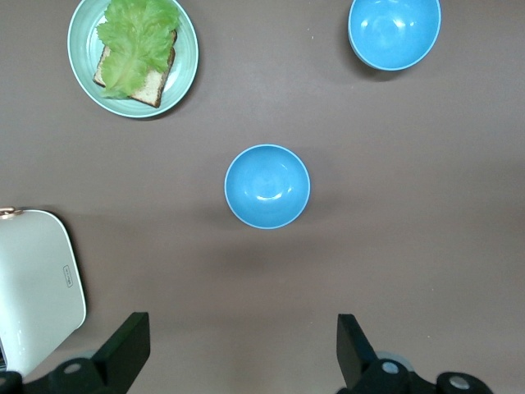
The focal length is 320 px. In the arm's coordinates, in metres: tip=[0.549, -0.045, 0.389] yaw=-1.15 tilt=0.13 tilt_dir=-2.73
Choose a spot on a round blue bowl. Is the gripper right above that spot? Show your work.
Round blue bowl: pixel (267, 182)
Where the gripper would land: (259, 188)
Offset right in the picture ≈ 0.013 m
Offset up in the picture ≈ 0.010 m
Picture right, in the arm's axes = (cos(yaw), sin(yaw)) = (cos(-1.15), sin(-1.15)) = (0.408, -0.913)
Picture up, in the arm's axes = (-sin(yaw), cos(yaw)) = (0.913, 0.408)
Move = offset right * picture right + offset up * picture up = 0.013 * (0.408, -0.913) + 0.010 * (0.913, 0.408) = (0.014, -0.008) m
Target = tip + move = (0.549, -0.045) + (0.014, -0.008) = (0.563, -0.053) m
Distance to move = sqrt(0.014^2 + (-0.008)^2) = 0.016 m
Lined up (within 0.02 m)? 0.016 < 0.02, so yes
